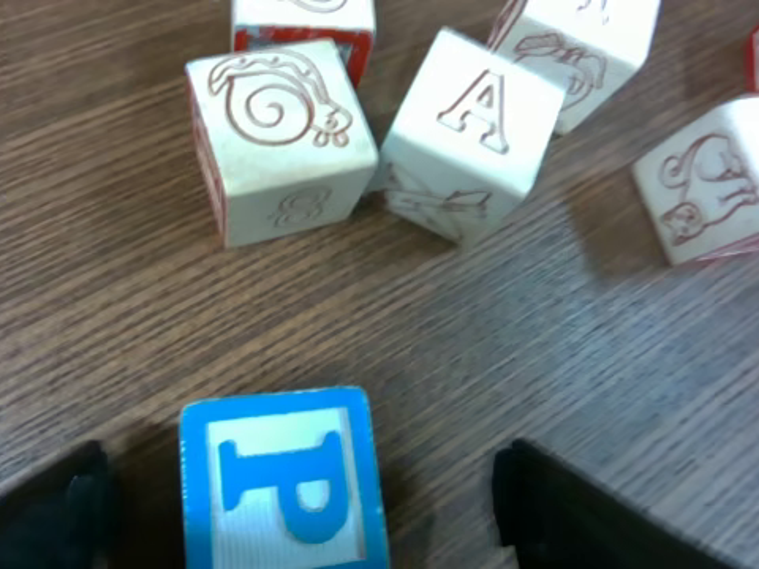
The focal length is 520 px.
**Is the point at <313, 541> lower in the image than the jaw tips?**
Yes.

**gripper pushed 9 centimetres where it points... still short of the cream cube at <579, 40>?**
No.

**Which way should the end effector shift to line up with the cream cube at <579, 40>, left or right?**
Right.

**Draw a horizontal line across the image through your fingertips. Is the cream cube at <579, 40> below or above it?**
Above.

